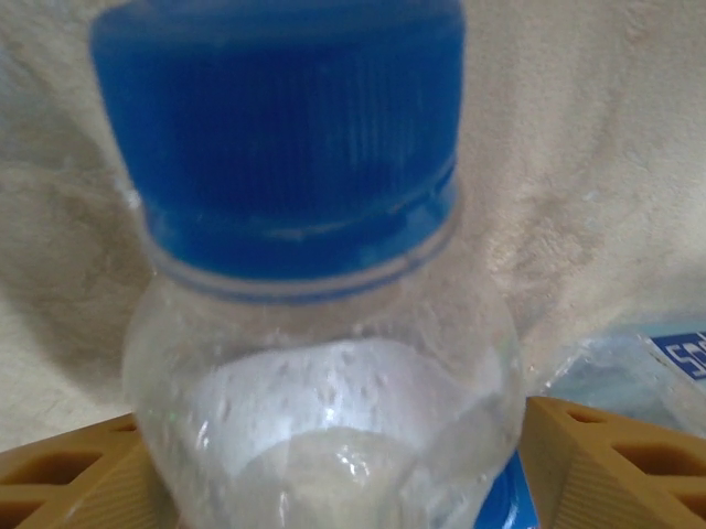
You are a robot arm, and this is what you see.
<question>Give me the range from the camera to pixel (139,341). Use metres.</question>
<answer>0.085 m or so.</answer>
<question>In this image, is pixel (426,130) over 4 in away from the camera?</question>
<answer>no</answer>
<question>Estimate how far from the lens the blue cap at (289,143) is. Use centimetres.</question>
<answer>About 6.2 cm.</answer>
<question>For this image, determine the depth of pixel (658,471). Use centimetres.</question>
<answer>Somewhere near 7.1 cm.</answer>
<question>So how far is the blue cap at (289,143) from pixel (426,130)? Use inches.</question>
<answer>About 1.0 in.</answer>
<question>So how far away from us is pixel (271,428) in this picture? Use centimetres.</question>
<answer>That's 7.0 cm.</answer>
